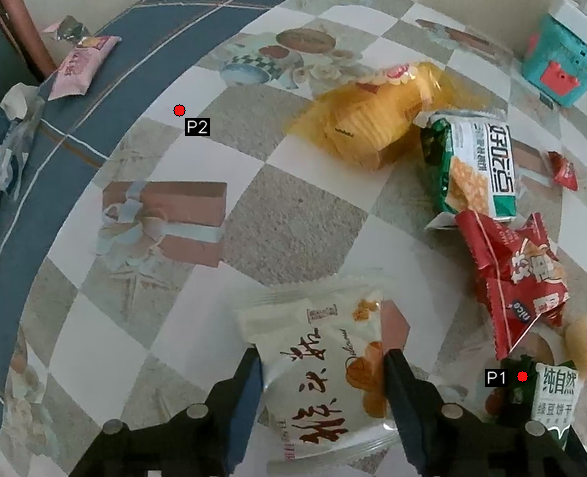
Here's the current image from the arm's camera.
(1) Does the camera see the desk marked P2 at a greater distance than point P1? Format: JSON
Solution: {"estimate": true}
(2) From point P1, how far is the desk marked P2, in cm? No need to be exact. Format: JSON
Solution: {"estimate_cm": 27}
